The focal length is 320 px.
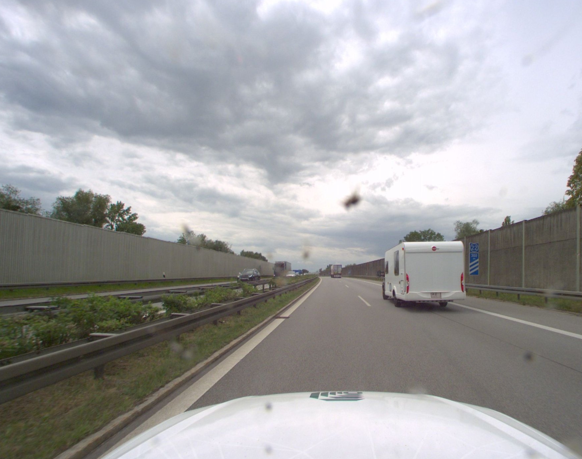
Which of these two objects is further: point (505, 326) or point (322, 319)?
point (322, 319)

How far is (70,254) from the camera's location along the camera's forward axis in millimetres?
23333

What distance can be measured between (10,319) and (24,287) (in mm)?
16876

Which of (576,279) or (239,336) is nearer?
(239,336)

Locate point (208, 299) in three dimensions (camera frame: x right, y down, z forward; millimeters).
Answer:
(-2235, 1936, 9106)

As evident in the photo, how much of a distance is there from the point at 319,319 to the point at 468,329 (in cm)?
443

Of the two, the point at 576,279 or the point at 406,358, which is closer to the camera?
the point at 406,358

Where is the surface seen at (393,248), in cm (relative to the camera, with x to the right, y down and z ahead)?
(451, 80, 1354)

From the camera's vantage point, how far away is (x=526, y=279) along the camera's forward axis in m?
15.8

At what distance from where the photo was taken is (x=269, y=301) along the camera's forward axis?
13863 mm

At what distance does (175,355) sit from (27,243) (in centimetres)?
1982

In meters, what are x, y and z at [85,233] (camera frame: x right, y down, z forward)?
(-14.13, 0.43, 24.79)

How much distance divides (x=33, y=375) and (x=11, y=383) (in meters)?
0.20

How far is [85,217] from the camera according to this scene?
60.4 metres

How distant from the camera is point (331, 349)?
19.8 feet

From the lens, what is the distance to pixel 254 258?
248 ft

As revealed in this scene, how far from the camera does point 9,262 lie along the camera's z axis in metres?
19.4

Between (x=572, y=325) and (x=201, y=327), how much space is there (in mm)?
9541

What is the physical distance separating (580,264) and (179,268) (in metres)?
36.1

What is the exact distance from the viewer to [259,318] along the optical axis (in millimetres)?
9508

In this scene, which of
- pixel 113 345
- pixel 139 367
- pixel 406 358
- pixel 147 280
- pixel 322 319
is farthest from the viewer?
pixel 147 280

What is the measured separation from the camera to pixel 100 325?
5.12 m

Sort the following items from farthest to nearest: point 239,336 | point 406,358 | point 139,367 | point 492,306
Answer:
point 492,306
point 239,336
point 406,358
point 139,367
